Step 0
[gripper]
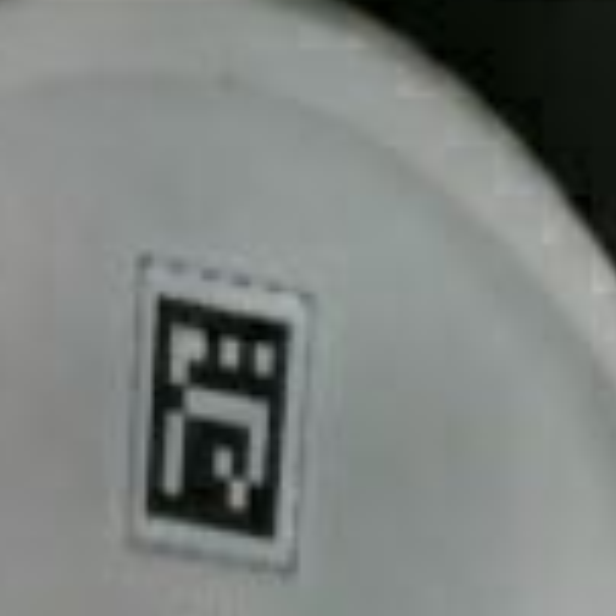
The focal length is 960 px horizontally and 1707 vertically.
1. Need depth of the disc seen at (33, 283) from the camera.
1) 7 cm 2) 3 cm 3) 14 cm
3) 14 cm
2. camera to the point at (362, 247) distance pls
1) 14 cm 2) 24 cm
1) 14 cm
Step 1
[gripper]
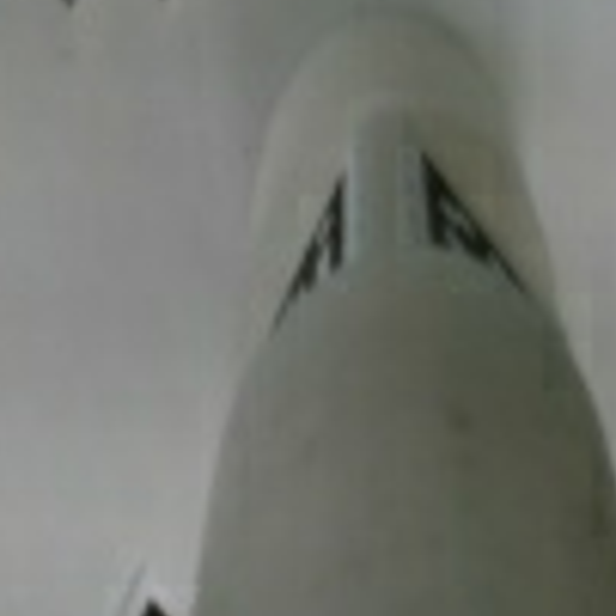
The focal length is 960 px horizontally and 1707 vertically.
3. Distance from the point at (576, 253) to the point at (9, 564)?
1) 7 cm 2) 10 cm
2) 10 cm
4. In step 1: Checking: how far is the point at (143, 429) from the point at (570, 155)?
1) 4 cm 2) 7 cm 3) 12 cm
2) 7 cm
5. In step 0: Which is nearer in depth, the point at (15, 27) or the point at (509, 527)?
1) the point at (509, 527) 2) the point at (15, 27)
2) the point at (15, 27)
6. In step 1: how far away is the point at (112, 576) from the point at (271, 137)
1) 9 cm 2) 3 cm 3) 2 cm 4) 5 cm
4) 5 cm
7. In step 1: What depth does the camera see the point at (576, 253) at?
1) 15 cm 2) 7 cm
1) 15 cm
